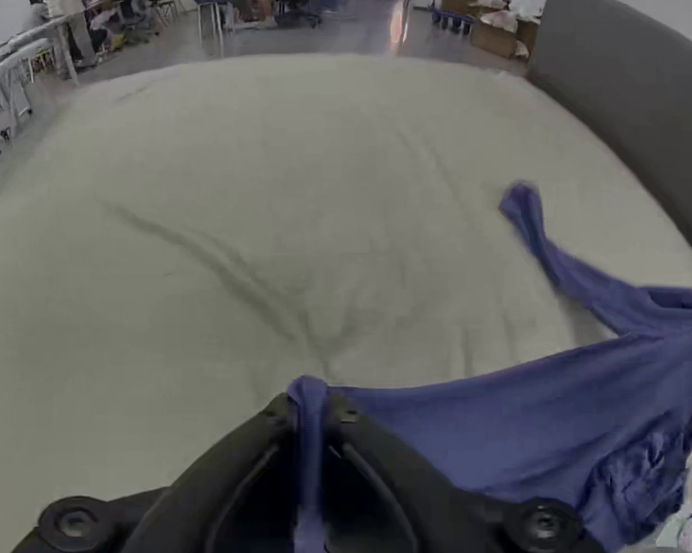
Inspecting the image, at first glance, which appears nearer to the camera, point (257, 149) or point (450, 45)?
point (257, 149)

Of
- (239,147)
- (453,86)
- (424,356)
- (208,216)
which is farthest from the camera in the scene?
(453,86)

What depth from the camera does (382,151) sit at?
584mm

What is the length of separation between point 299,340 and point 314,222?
0.183 m

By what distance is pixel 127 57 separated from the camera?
2382mm

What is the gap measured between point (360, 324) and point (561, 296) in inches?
12.88

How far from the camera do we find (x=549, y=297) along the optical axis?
0.429 m

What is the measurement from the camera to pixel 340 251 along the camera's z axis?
0.432 m

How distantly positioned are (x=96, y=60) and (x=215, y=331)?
4189mm

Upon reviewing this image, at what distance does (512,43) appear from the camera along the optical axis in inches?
126.64

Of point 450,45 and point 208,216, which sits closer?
point 208,216

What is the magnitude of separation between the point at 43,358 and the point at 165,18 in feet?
18.411

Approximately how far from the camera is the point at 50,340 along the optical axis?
0.956ft

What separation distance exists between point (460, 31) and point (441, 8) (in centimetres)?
49.6

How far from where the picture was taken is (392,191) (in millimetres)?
516

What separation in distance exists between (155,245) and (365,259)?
11.82 inches

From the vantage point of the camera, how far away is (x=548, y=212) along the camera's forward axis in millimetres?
548

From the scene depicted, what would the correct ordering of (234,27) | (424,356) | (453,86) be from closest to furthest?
1. (424,356)
2. (453,86)
3. (234,27)

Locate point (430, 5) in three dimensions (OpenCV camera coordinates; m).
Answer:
(2.025, -5.677, 5.057)

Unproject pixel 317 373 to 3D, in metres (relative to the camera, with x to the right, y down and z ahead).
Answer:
(-0.029, 0.105, 0.333)

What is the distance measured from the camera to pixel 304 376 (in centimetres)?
32.5

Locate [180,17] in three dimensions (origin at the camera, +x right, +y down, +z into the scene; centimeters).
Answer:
(-261.5, -429.0, 359.3)
